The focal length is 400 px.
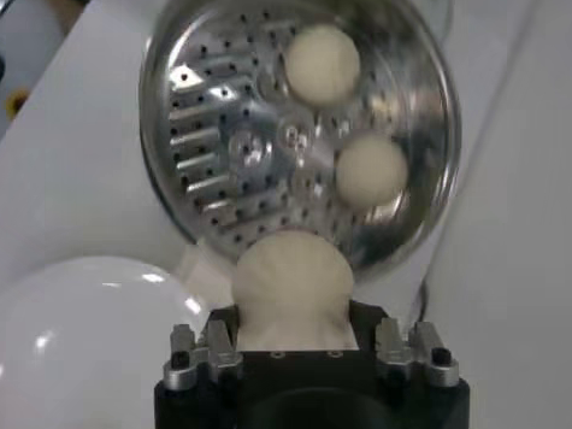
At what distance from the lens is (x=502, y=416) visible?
1.403 ft

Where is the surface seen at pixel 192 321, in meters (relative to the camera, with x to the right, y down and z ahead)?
(-0.118, 0.133, 0.491)

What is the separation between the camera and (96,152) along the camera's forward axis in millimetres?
485

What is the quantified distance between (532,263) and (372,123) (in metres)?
0.30

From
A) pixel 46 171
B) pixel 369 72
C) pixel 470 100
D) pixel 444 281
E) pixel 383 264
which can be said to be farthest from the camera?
pixel 470 100

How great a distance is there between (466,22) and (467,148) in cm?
21.7

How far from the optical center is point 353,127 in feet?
1.35

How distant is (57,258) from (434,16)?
66.4 cm

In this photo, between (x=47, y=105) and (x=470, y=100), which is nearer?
(x=47, y=105)

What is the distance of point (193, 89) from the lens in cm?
37.4

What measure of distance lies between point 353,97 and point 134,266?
1.034 ft

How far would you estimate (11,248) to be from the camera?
0.45 meters

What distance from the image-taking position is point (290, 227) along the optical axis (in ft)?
1.31

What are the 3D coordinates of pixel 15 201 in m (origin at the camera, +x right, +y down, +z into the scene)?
(-0.316, -0.015, 0.453)

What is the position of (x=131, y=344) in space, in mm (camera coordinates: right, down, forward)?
(-189, 159, 477)

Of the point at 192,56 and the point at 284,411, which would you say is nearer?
the point at 284,411

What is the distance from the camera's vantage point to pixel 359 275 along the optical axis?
35.3 cm

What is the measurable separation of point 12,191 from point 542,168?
68.5 centimetres

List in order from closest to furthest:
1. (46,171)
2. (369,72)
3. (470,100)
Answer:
(369,72), (46,171), (470,100)

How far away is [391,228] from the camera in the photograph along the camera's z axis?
395 millimetres

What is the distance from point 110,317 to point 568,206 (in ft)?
1.93

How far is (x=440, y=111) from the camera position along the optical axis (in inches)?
16.05
